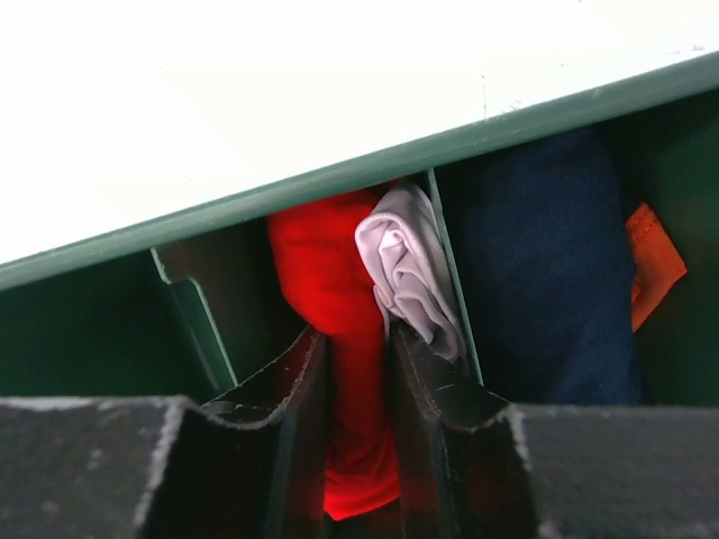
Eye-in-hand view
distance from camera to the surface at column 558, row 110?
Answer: about 72 millimeters
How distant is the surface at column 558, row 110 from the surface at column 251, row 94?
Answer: about 52 millimeters
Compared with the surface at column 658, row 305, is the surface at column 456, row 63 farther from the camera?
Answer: no
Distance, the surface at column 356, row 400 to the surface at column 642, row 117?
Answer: about 105 millimeters
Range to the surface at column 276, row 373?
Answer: about 93 millimeters
